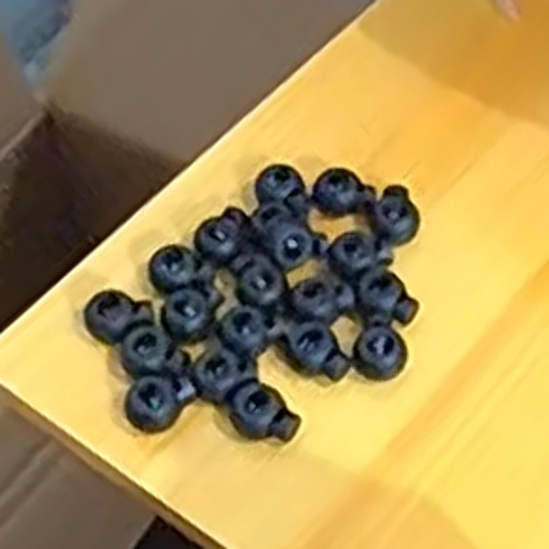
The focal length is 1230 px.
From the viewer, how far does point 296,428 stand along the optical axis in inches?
15.41

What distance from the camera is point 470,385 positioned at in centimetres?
40.0

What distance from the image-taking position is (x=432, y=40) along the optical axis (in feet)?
1.634

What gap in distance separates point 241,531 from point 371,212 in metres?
0.125

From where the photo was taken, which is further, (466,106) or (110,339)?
(466,106)

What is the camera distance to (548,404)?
39.5 centimetres

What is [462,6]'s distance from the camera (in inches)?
20.14

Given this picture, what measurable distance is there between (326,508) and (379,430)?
32mm

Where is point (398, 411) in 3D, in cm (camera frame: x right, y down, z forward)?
(4.0, 4.4, 39.5)

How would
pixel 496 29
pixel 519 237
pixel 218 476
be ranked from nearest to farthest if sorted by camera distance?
pixel 218 476
pixel 519 237
pixel 496 29

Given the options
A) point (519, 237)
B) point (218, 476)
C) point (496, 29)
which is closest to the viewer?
point (218, 476)

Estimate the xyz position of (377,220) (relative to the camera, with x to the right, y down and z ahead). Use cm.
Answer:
(3.6, -1.9, 43.3)

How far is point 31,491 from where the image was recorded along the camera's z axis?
673 millimetres

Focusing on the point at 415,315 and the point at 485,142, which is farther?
the point at 485,142

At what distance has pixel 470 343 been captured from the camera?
0.410 meters

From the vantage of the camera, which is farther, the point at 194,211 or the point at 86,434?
the point at 194,211

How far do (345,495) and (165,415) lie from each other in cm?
6.3

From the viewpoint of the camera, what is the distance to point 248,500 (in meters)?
0.380

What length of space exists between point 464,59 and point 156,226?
0.144 m

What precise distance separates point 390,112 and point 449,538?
0.177 meters

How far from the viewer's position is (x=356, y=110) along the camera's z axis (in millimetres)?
474

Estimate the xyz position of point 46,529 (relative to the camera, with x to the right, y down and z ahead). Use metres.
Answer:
(-0.122, 0.137, 0.668)

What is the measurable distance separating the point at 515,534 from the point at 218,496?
3.63 inches
